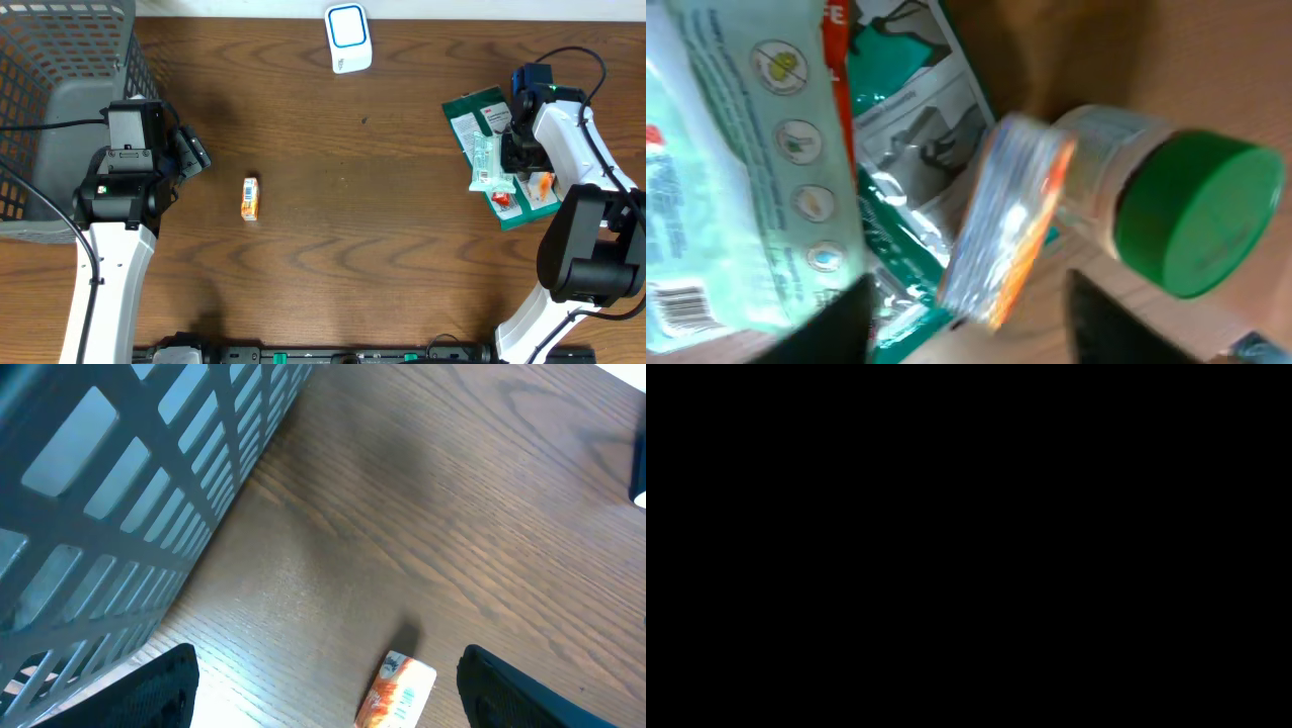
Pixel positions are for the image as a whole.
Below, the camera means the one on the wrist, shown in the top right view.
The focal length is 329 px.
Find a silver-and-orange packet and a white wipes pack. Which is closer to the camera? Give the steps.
Silver-and-orange packet: pixel (1005, 222), depth ≈ 11.7 cm
White wipes pack: pixel (738, 173), depth ≈ 9.0 cm
Compare the depths: 9.0 < 11.7
Answer: white wipes pack
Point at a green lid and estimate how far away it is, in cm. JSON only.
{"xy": [1191, 212], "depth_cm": 11.2}
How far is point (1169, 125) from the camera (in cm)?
13.7
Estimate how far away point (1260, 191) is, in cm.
12.5
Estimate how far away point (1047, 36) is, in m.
0.16
